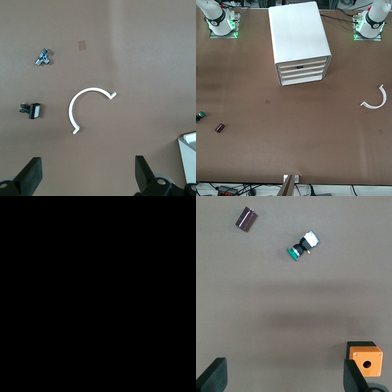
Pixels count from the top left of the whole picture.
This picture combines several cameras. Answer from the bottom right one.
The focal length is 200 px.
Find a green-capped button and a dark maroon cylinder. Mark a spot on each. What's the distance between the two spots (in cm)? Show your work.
Green-capped button: pixel (302, 247), depth ≈ 49.2 cm
Dark maroon cylinder: pixel (246, 218), depth ≈ 47.3 cm
Offset in the image plane ≈ 14.8 cm
Depth offset = 49.2 - 47.3 = 1.9 cm
Distance = sqrt(offset in the image plane^2 + depth offset^2) = sqrt(14.8^2 + 1.9^2) = 14.9 cm
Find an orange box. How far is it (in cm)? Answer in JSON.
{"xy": [365, 359], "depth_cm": 51.3}
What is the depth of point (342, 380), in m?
0.592
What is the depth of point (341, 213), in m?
0.496
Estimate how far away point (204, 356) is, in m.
0.566
